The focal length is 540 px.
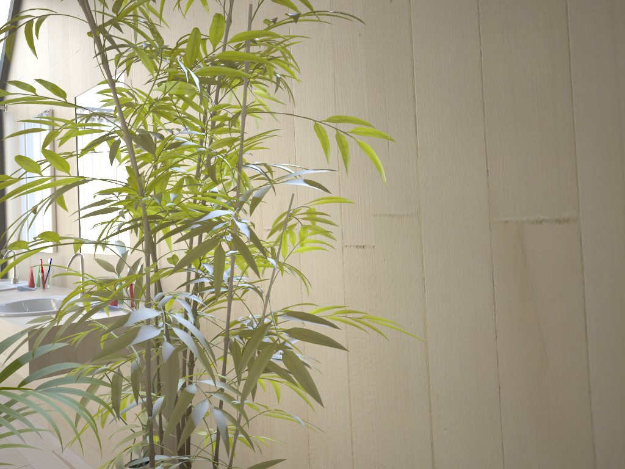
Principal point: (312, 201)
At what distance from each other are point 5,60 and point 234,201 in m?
3.68

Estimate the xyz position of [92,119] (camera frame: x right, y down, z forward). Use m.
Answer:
(-1.15, -0.43, 2.82)

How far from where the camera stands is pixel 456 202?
1213 millimetres

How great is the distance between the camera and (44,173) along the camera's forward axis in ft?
11.0

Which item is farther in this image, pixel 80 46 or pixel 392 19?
pixel 80 46

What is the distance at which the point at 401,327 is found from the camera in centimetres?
133

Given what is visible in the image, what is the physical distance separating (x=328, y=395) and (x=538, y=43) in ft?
3.47

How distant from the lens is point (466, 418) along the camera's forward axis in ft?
3.95

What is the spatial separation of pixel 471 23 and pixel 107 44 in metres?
2.03

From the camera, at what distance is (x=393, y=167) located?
4.41 ft

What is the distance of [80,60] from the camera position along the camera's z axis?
2929 mm

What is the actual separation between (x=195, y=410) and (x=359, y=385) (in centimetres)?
70

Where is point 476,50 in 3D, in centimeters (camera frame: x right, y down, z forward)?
(36, -33, 117)

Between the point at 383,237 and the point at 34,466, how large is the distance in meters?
2.24

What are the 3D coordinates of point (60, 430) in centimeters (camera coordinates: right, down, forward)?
(-133, 120, 285)

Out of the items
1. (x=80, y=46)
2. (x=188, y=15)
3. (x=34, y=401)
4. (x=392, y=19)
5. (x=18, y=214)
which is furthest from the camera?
(x=18, y=214)

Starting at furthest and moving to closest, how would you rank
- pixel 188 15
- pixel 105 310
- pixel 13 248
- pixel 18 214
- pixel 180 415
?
pixel 18 214, pixel 188 15, pixel 105 310, pixel 180 415, pixel 13 248

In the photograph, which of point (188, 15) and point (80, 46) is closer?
point (188, 15)

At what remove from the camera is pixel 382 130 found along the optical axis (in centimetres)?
137

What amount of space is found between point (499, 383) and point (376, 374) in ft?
1.14

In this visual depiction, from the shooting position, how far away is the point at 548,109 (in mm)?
1058

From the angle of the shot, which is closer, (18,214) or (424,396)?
(424,396)

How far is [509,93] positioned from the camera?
112 cm
